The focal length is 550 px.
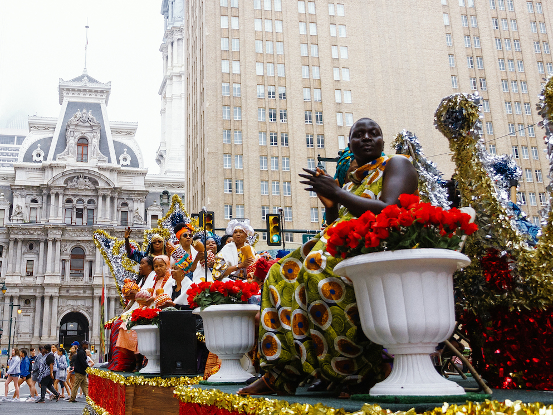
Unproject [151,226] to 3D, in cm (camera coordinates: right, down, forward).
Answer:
(-1321, 200, 5784)

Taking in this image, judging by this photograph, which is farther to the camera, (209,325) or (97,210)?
(97,210)

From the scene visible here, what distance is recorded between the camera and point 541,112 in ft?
10.9

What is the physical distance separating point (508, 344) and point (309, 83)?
51.1 m

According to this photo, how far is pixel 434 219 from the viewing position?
7.46 ft

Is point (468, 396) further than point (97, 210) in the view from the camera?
No

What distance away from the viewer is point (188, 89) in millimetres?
60925

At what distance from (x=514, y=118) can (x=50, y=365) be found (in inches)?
1890

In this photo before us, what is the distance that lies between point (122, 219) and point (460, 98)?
5758 cm

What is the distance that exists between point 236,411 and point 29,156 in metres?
63.1

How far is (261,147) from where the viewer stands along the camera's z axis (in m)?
49.8

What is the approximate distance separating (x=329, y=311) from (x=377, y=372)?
0.40 metres

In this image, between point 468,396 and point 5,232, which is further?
point 5,232

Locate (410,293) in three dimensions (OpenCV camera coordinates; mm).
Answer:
(534, 346, 2213)

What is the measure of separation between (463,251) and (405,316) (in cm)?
153

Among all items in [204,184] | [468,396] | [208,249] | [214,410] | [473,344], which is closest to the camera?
[468,396]

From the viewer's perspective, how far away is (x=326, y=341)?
2713 mm

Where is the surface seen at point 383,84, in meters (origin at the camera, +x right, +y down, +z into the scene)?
(10.37, -11.90, 54.04)

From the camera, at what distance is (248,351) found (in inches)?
181

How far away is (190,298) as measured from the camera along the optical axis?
14.7 ft

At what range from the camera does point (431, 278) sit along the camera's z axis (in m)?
2.24

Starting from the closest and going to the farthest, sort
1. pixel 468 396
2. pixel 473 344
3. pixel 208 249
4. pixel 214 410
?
pixel 468 396
pixel 214 410
pixel 473 344
pixel 208 249

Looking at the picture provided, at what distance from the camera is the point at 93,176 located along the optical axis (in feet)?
189
